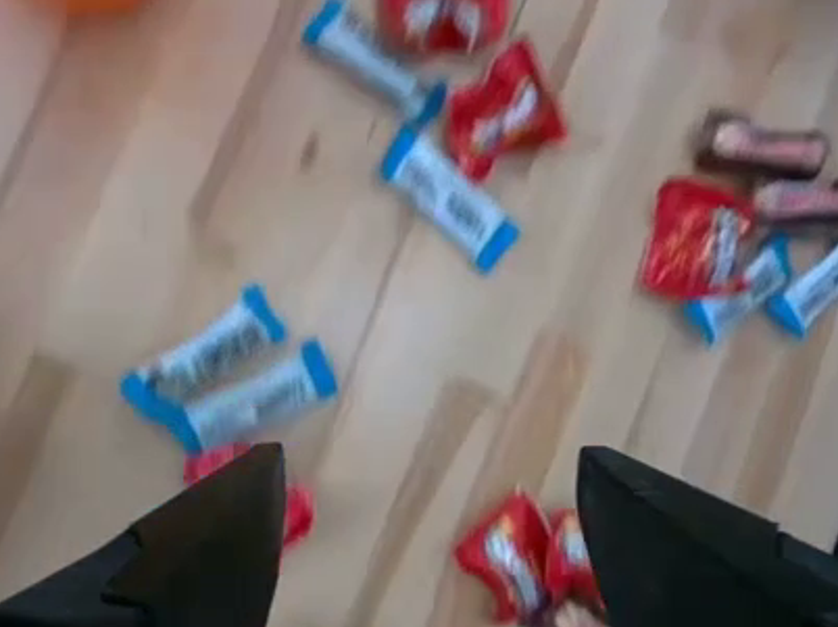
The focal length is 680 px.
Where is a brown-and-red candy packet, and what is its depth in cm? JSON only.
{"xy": [503, 119], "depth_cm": 39.6}
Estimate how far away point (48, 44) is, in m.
0.359
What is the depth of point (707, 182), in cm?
44.6
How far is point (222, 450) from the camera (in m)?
0.376
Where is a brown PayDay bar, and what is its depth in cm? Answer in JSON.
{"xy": [753, 151], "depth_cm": 43.1}
